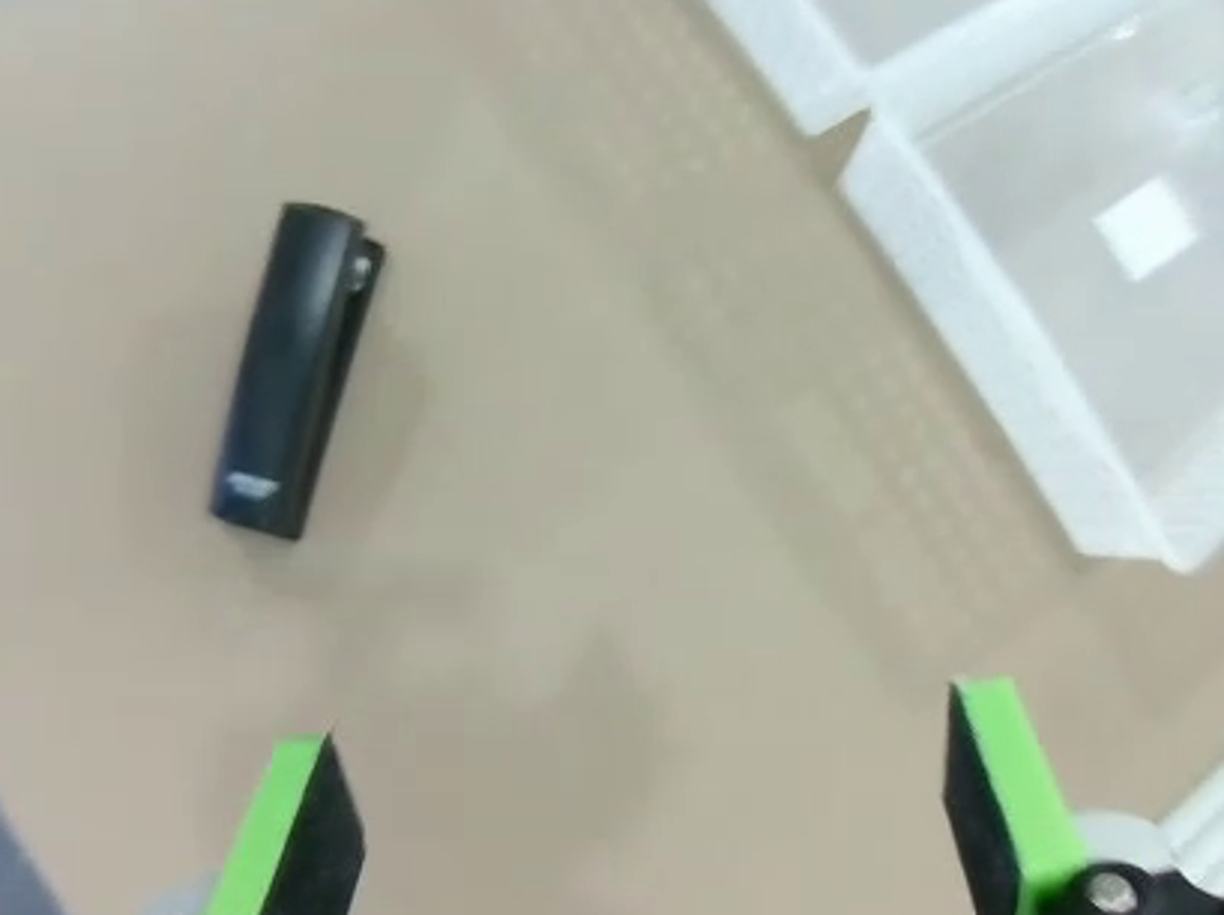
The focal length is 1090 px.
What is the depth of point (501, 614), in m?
0.401
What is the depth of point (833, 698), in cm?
40.7
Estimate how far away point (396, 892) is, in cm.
37.8
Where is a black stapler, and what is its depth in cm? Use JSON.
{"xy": [324, 261], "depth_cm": 35.8}
